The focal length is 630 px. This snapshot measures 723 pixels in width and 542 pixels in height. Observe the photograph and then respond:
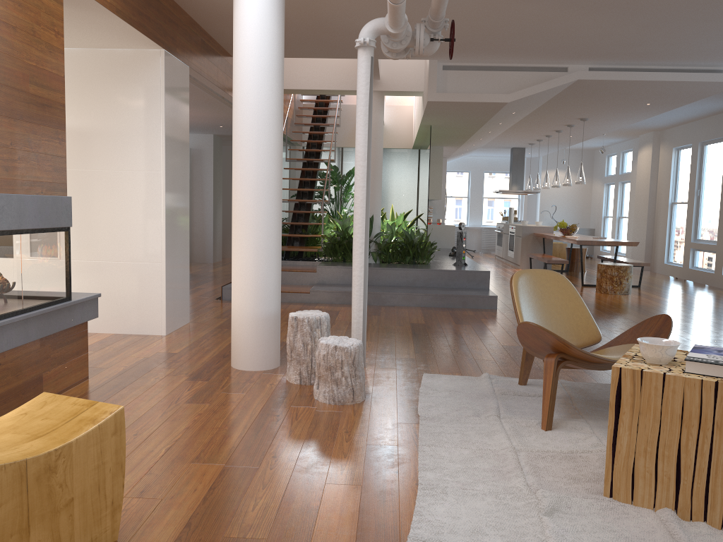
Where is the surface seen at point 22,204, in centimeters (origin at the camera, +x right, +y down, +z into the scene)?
(-165, -32, 304)

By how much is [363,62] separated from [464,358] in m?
2.19

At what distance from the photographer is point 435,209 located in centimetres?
1423

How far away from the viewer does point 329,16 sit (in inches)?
211

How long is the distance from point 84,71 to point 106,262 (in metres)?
1.52

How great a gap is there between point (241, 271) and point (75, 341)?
106 cm

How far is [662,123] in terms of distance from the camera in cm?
1097

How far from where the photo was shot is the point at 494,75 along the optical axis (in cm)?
693

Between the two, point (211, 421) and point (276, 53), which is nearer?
point (211, 421)

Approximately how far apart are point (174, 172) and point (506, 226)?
9.58m

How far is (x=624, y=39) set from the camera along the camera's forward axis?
584 centimetres

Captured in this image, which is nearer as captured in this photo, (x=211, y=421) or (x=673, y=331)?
(x=211, y=421)

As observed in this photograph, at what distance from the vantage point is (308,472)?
100 inches

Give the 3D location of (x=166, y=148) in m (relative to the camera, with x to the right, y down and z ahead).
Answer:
(-1.56, -0.98, 5.00)

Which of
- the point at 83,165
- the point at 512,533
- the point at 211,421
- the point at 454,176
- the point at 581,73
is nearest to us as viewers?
the point at 512,533

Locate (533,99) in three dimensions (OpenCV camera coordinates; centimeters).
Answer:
(203, -202, 738)

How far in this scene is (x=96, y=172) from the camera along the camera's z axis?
502 cm

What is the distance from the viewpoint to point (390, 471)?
2571 millimetres

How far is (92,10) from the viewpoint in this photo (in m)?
3.94

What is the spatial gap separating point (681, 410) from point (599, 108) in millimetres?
7230

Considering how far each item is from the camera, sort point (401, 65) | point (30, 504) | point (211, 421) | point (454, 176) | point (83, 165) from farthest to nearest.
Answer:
point (454, 176) → point (401, 65) → point (83, 165) → point (211, 421) → point (30, 504)

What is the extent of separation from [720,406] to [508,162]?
15079 mm

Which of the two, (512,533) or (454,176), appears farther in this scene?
(454,176)
